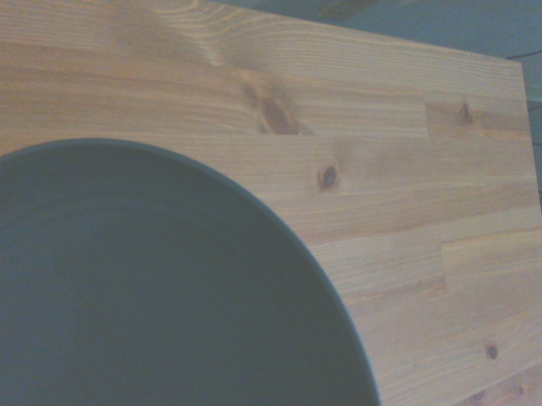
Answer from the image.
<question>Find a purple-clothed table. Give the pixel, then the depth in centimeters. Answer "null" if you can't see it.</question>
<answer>null</answer>
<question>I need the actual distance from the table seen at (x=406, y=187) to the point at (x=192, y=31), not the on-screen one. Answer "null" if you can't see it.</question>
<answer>Around 22.1 centimeters.</answer>
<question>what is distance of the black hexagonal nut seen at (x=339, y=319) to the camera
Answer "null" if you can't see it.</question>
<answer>null</answer>
